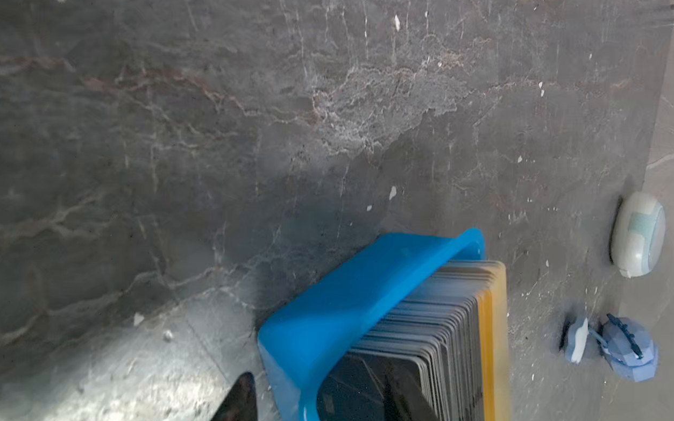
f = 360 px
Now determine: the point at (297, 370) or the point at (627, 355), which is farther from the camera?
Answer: the point at (627, 355)
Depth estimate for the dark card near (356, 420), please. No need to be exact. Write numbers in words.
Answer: one hundred twenty-three millimetres
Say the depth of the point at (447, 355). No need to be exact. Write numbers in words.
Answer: one hundred twenty-three millimetres
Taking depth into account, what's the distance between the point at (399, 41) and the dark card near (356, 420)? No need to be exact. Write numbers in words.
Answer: one hundred thirty-nine millimetres
